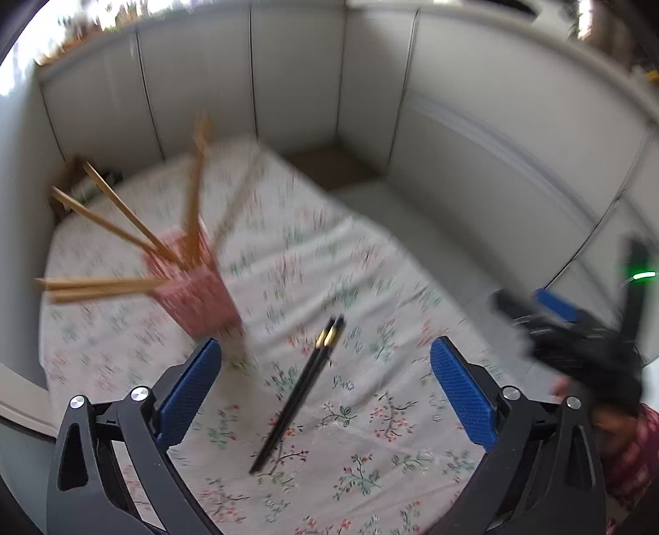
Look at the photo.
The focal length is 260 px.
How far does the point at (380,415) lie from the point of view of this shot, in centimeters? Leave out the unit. 23.5
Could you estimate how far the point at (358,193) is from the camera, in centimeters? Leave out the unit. 97.0
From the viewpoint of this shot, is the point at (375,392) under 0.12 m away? No
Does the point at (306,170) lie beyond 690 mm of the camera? Yes
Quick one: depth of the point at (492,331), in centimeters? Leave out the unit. 63.5
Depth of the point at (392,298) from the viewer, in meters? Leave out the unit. 0.326
